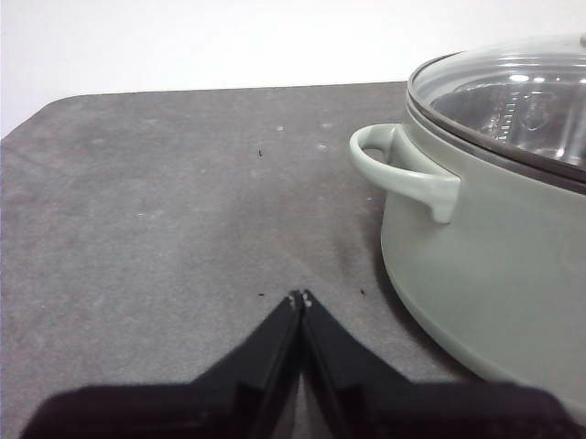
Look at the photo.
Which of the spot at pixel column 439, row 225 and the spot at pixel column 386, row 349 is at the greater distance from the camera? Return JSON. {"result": "spot at pixel column 386, row 349"}
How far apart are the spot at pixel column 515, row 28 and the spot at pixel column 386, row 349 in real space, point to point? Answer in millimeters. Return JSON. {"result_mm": 714}
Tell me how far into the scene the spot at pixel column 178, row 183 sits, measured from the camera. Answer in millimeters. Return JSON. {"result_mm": 453}
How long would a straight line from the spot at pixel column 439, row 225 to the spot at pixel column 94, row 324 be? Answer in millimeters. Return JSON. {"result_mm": 235}
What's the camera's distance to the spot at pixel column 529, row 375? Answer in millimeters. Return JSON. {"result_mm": 197}
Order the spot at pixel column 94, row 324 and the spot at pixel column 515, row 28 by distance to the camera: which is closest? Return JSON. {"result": "spot at pixel column 94, row 324"}
